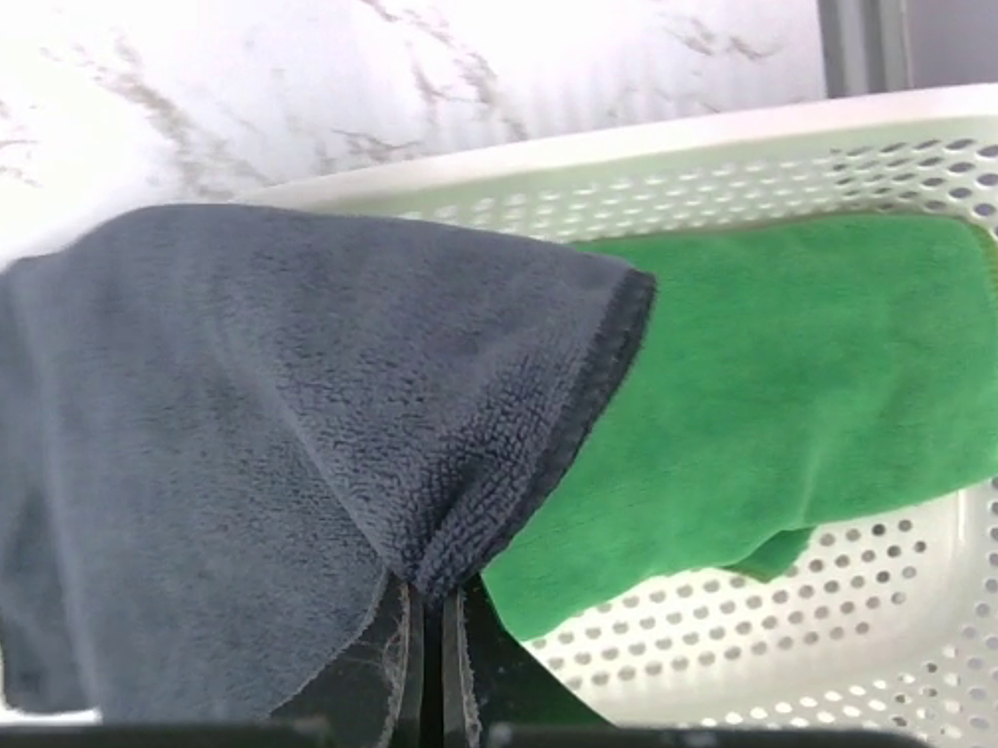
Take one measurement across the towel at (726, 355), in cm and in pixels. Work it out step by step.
Real span: about 14.5 cm
Edge pixels: (696, 232), (781, 572)
Apparent span = sqrt((781 - 696)^2 + (572 - 232)^2) = 350 px
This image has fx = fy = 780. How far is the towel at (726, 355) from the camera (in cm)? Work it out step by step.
Depth = focal length * real span / apparent span = 780 * 14.5 / 350 = 32.3 cm
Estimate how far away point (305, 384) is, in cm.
15.6
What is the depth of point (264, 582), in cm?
19.8
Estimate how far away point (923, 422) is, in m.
0.306
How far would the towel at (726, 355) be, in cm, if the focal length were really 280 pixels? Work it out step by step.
Depth = focal length * real span / apparent span = 280 * 14.5 / 350 = 11.6 cm
